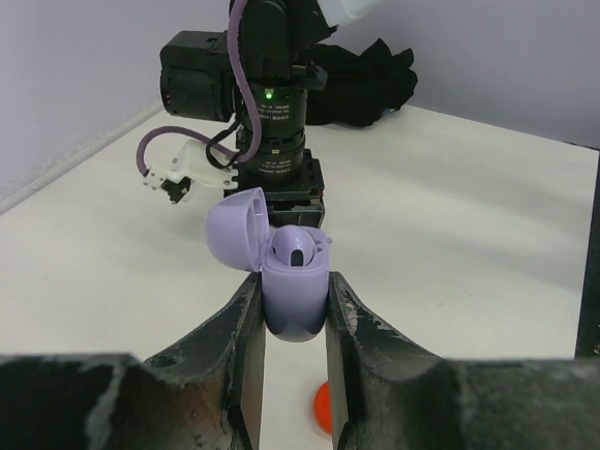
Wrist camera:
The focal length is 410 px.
### If you stretched a string from pixel [239, 78] straight to pixel [382, 359], how long would it be?
a: 27.7 cm b: 54.3 cm
a

### Could you check which is nearer to the camera, pixel [189, 27] or pixel [476, 378]?
a: pixel [476, 378] b: pixel [189, 27]
a

### From the camera's point of view, which is nearer: pixel [486, 424] or pixel [239, 78]?
a: pixel [486, 424] b: pixel [239, 78]
a

### How far do you reckon pixel [476, 378] is from pixel [486, 424]?
0.4 cm.

### Less than 110 cm between the lens and pixel [572, 193]?
a: Yes b: No
a

### Pixel [382, 359] or pixel [12, 91], farther from camera?
a: pixel [12, 91] b: pixel [382, 359]
a

